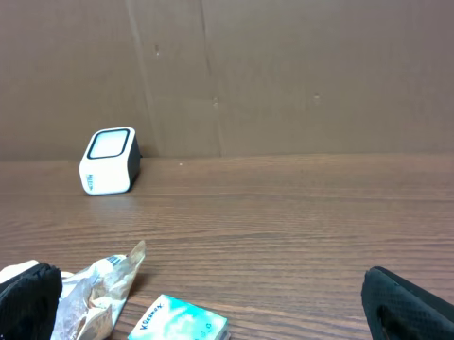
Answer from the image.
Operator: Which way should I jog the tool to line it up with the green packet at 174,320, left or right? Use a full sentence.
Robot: With the gripper as reference, the green packet at 174,320 sits to the left.
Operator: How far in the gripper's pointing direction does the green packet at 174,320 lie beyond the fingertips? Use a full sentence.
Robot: Along where the gripper points, the separation between its tips and the green packet at 174,320 is 11.4 cm.
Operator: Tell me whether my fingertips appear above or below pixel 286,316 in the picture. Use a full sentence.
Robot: In the picture, the fingertips are above pixel 286,316.
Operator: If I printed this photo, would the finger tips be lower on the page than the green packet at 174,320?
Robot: No.
